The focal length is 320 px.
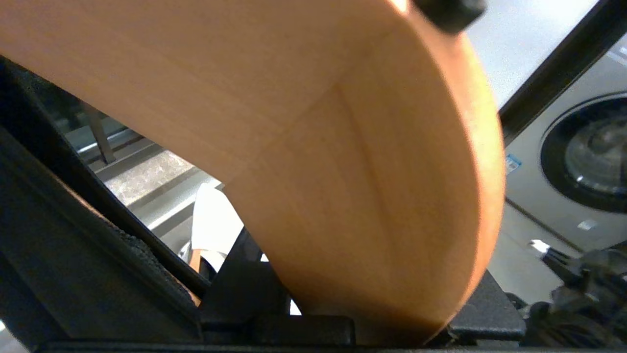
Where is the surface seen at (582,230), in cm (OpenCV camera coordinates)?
(102.5, 19.6, 122.8)

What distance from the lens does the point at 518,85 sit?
1125 millimetres

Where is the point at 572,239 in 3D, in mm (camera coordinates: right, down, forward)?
(1020, 239, 1270)

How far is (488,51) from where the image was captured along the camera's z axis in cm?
113.5

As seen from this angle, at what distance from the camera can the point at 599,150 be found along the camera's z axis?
110.6 cm

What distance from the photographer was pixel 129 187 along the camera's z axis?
0.835m

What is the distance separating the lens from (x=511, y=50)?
3.575 ft

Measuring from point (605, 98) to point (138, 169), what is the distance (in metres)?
1.394

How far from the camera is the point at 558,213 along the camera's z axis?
1.268 m

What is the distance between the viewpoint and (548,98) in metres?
1.078

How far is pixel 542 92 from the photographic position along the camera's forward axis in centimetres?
108.2

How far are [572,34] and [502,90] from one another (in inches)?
9.84

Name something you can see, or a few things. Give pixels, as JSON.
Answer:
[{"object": "wooden hanger", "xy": [318, 147]}]

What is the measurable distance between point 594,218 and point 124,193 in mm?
1573
